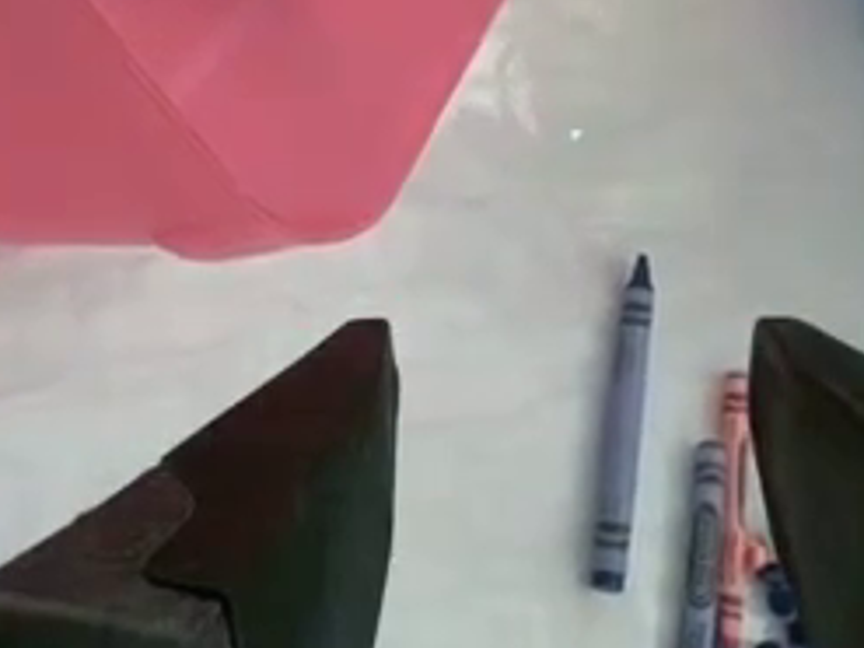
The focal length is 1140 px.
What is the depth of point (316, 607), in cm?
7.5
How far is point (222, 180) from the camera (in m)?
0.125
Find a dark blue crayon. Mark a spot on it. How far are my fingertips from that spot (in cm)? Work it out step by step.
Where the fingertips would meet: pixel (573, 377), depth ≈ 11.0 cm
Dark blue crayon: pixel (617, 411), depth ≈ 30.4 cm
Forward = object depth - fingertip depth = 30.4 - 11.0 = 19.4 cm
Right of the fingertips ≈ 3.0 cm
Down from the fingertips ≈ 4.3 cm
Straight-line distance = √(forward² + right² + down²) = √(19.4² + 3.0² + 4.3²) = 20.1 cm
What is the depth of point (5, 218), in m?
0.158
